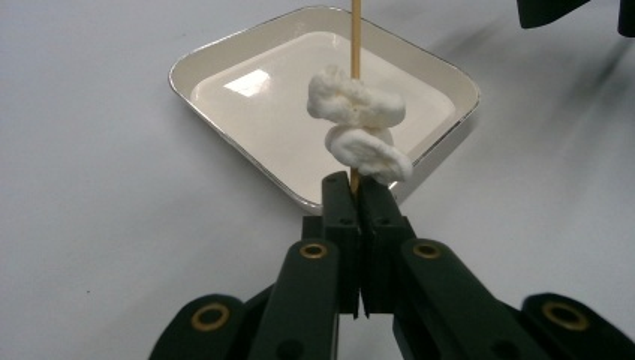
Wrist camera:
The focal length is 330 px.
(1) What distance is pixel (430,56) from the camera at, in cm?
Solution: 22.1 centimetres.
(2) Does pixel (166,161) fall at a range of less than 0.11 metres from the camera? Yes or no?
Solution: No.
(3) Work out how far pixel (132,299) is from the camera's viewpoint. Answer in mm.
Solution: 128 millimetres.
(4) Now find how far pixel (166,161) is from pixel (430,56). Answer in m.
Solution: 0.181 metres.
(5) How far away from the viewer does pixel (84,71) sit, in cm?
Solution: 21.1 centimetres.
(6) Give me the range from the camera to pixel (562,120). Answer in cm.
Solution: 22.1 centimetres.
